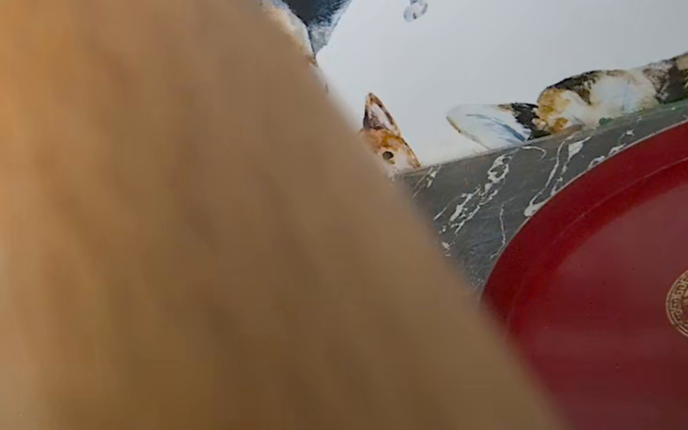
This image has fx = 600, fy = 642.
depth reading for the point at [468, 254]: 24.4 inches
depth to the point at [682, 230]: 19.5 inches
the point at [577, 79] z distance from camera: 26.1 inches
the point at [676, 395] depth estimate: 16.2 inches
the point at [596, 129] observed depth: 25.3 inches
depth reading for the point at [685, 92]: 24.6 inches
